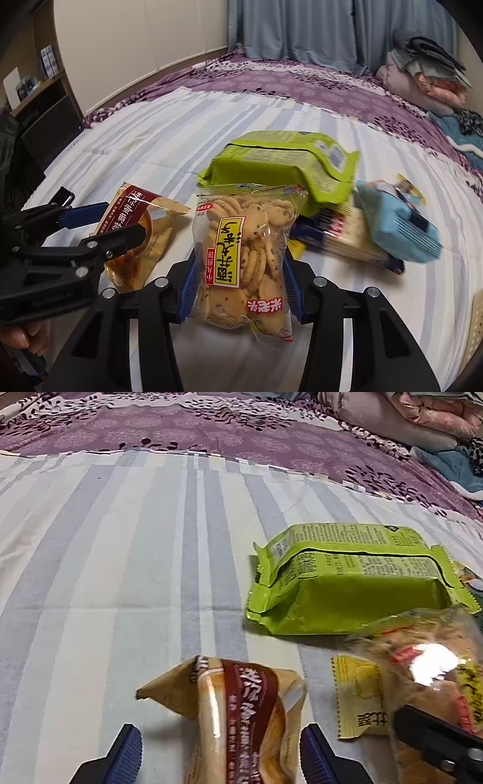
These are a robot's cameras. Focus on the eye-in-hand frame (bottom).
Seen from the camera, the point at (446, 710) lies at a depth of 0.110 m.
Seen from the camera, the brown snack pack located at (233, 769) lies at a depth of 0.098 m.
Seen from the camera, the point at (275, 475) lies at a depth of 0.583 m.
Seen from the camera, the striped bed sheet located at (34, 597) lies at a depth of 0.187 m.
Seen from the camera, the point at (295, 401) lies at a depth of 1.262 m.
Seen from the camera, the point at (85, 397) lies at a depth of 0.929 m.
